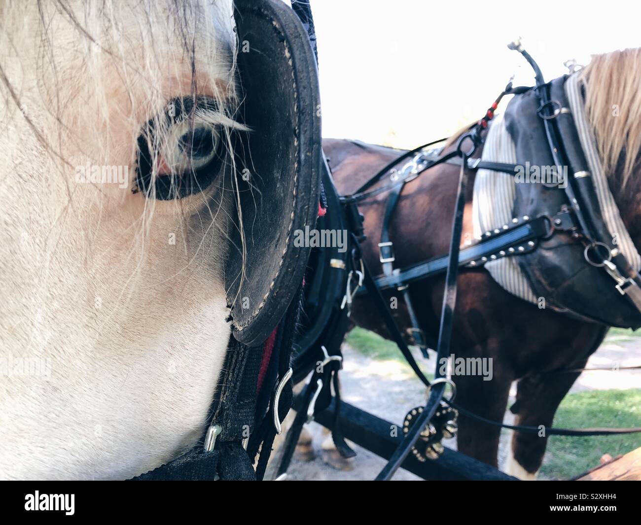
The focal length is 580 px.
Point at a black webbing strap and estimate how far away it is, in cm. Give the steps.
Position in the image: (443, 335)
Edges: (389, 479), (466, 156)
Span in the image = √((466 − 389)² + (479 − 156)²) = 332 px
Actual span ≈ 95.0 cm
Depth = focal length × actual span ÷ span in the image = 580 × 95.0 ÷ 332 = 166.0 cm
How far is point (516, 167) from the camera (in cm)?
161.5
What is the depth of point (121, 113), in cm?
82.7
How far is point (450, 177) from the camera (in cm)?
191.1
